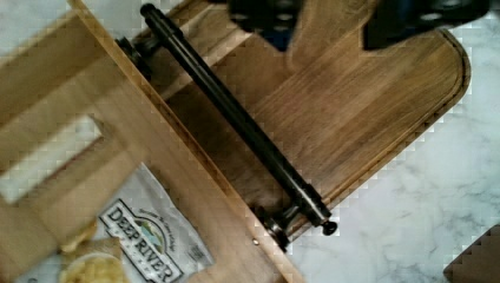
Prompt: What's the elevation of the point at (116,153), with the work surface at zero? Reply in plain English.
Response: It's 28 millimeters up.

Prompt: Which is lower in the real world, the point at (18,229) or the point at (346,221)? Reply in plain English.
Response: The point at (346,221) is lower.

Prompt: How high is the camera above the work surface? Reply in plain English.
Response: It's 432 millimeters up.

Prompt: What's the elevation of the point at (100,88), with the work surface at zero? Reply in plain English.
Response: It's 26 millimeters up.

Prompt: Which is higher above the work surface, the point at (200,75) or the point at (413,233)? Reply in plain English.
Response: The point at (200,75) is higher.

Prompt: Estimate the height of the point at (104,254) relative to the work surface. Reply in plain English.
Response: Its height is 65 millimeters.

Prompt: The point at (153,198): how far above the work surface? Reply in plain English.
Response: Its height is 48 millimeters.

